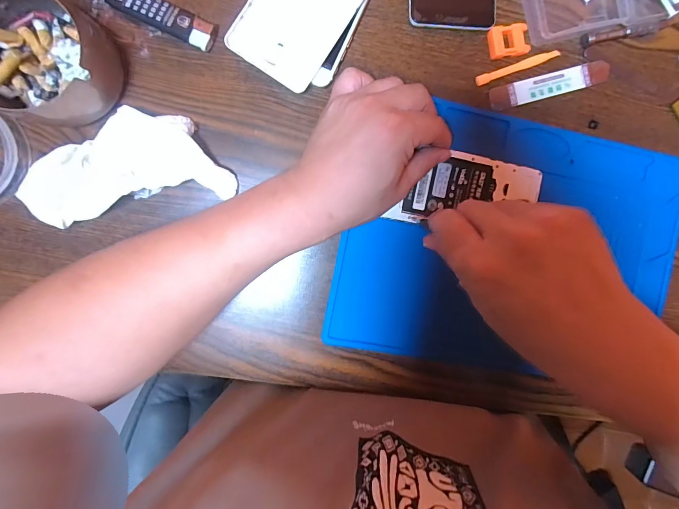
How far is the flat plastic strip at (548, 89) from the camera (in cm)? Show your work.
Endpoints: (489, 101), (609, 69)
True span ≈ 11.4 cm
Span in the image = √((609 - 489)² + (101 - 69)²) = 124 px
Focal length ≈ 360 px
Distance from the camera = focal length × true span / span in the image = 360 × 11.4 / 124 = 33.1 cm
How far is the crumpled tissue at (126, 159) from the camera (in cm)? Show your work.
Endpoints: (26, 208), (230, 170)
True span ≈ 16.3 cm
Span in the image = √((230 - 26)² + (208 - 170)²) = 208 px
Distance from the camera = focal length × true span / span in the image = 360 × 16.3 / 208 = 28.2 cm
